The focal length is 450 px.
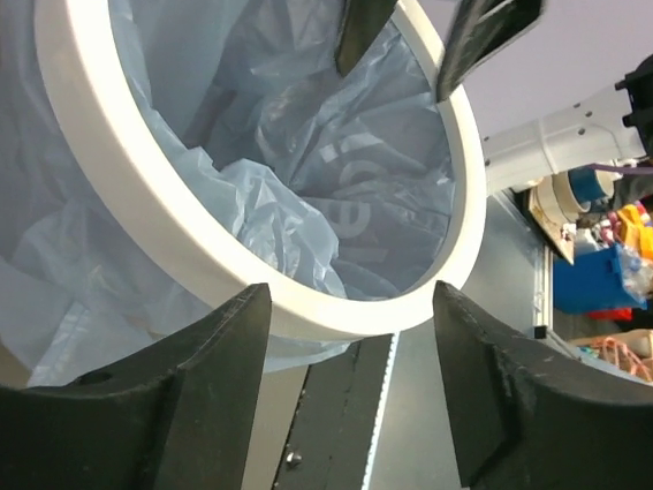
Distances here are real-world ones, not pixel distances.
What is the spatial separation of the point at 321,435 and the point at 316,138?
33.6 cm

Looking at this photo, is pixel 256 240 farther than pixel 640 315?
No

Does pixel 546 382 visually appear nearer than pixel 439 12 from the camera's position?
Yes

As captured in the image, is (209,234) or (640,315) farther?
(640,315)

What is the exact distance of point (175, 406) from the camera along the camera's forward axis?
0.07 m

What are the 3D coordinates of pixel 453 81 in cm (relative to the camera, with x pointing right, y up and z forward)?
(5.9, 7.6, 20.4)

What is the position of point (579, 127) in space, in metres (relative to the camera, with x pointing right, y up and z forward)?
(0.259, 0.120, 0.443)

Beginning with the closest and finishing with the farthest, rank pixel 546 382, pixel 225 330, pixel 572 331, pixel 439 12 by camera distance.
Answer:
pixel 546 382
pixel 225 330
pixel 439 12
pixel 572 331

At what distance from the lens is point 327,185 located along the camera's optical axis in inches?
13.15

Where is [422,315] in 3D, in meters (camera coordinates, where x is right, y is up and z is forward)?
(0.049, -0.036, 0.227)

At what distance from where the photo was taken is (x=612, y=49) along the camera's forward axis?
67.6cm

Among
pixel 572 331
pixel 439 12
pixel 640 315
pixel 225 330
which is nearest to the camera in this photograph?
pixel 225 330

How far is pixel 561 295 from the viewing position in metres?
2.96

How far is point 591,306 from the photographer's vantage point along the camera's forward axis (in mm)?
2890

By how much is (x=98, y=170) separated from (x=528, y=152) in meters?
0.45

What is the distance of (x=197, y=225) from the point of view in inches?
5.75

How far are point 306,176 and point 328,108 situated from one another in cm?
5.2

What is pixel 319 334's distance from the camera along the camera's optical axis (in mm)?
180

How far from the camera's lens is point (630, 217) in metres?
3.05

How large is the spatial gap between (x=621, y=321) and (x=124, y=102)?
421.7 centimetres

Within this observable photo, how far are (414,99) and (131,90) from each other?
8.51 inches

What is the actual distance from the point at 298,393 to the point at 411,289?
303 millimetres

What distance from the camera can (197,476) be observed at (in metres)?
0.09
